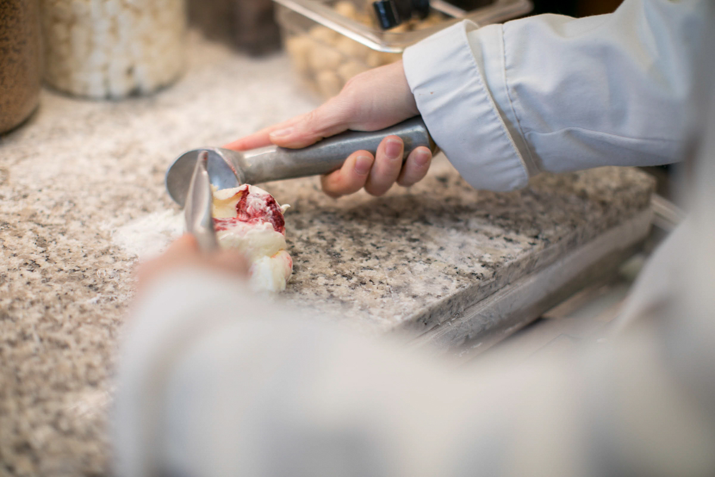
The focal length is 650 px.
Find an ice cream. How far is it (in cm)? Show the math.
Pixel: (254, 234)
Endpoints: (232, 189), (282, 290)
Size in pixels = √((282 - 232)² + (290 - 189)²) = 113 px
Real size ≈ 6.7 cm
Depth = focal length × real size / size in pixels = 650 × 6.7 / 113 = 38.5 cm
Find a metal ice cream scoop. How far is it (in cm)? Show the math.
Pixel: (287, 158)
Endpoints: (165, 180), (429, 135)
Size in pixels = √((429 - 165)² + (180 - 135)²) = 268 px
Real size ≈ 18.0 cm
Depth = focal length × real size / size in pixels = 650 × 18.0 / 268 = 43.7 cm
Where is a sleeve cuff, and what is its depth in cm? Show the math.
Pixel: (462, 110)
Endpoints: (428, 38), (503, 189)
Size in pixels = √((503 - 428)² + (189 - 38)²) = 169 px
Real size ≈ 10.9 cm
Depth = focal length × real size / size in pixels = 650 × 10.9 / 169 = 41.9 cm
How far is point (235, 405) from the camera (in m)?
0.287
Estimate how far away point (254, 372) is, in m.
0.292
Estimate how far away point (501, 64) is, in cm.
40.8
